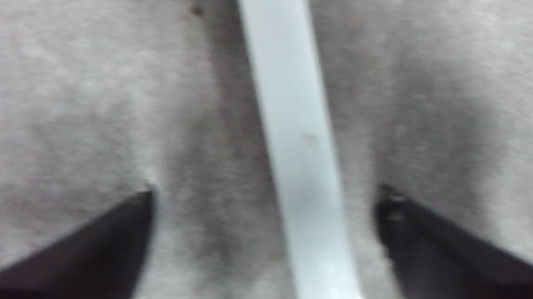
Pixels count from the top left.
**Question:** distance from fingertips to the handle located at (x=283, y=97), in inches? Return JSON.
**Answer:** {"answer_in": 1.5}

